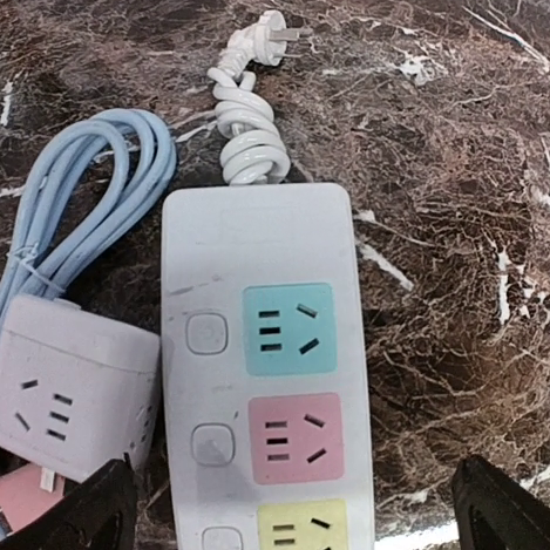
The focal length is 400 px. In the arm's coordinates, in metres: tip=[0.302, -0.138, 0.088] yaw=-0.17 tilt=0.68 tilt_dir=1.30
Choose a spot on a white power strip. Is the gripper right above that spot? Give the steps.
White power strip: pixel (267, 418)
Going straight down, the gripper lands at: (288, 452)
Error right in the picture: about -0.007 m
Error up in the picture: about 0.013 m
Picture right, in the arm's axes = (cos(yaw), sin(yaw)) = (cos(-0.17), sin(-0.17)) = (0.986, -0.169)
Picture up, in the arm's axes = (-sin(yaw), cos(yaw)) = (0.169, 0.986)
Move = error right * picture right + error up * picture up = -0.007 * (0.986, -0.169) + 0.013 * (0.169, 0.986) = (-0.005, 0.014) m
Goal = tip + move = (0.302, -0.138) + (-0.005, 0.014) = (0.297, -0.124) m
Distance to move = sqrt((-0.005)^2 + 0.014^2) = 0.015 m
Lined up (within 0.02 m)? 0.015 < 0.02, so yes
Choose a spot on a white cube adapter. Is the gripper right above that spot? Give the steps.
White cube adapter: pixel (74, 381)
Going straight down, the gripper lands at: (288, 452)
Error right in the picture: about -0.071 m
Error up in the picture: about 0.024 m
Picture right, in the arm's axes = (cos(yaw), sin(yaw)) = (cos(-0.17), sin(-0.17)) = (0.986, -0.169)
Picture up, in the arm's axes = (-sin(yaw), cos(yaw)) = (0.169, 0.986)
Move = error right * picture right + error up * picture up = -0.071 * (0.986, -0.169) + 0.024 * (0.169, 0.986) = (-0.066, 0.036) m
Goal = tip + move = (0.302, -0.138) + (-0.066, 0.036) = (0.236, -0.102) m
Distance to move = sqrt((-0.066)^2 + 0.036^2) = 0.075 m
Lined up (within 0.02 m)? 0.075 >= 0.02, so no
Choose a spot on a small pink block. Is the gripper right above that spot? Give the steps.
Small pink block: pixel (22, 500)
Going straight down, the gripper lands at: (288, 452)
Error right in the picture: about -0.113 m
Error up in the picture: about -0.032 m
Picture right, in the arm's axes = (cos(yaw), sin(yaw)) = (cos(-0.17), sin(-0.17)) = (0.986, -0.169)
Picture up, in the arm's axes = (-sin(yaw), cos(yaw)) = (0.169, 0.986)
Move = error right * picture right + error up * picture up = -0.113 * (0.986, -0.169) + (-0.032) * (0.169, 0.986) = (-0.117, -0.012) m
Goal = tip + move = (0.302, -0.138) + (-0.117, -0.012) = (0.185, -0.150) m
Distance to move = sqrt((-0.117)^2 + (-0.012)^2) = 0.118 m
Lined up (within 0.02 m)? 0.118 >= 0.02, so no
